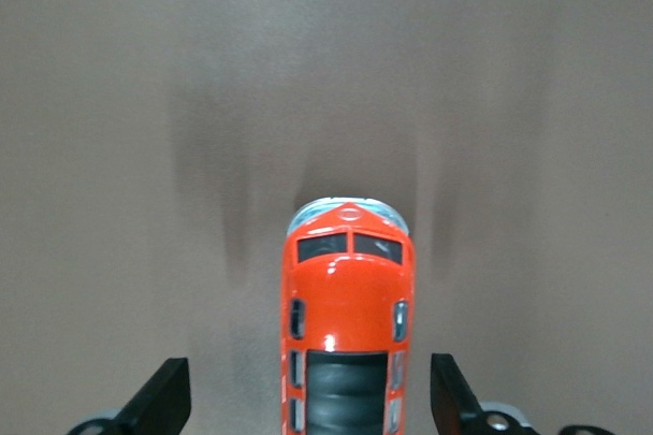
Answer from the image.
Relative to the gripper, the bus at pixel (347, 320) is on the right.
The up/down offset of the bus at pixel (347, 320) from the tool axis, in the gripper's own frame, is 3cm up.
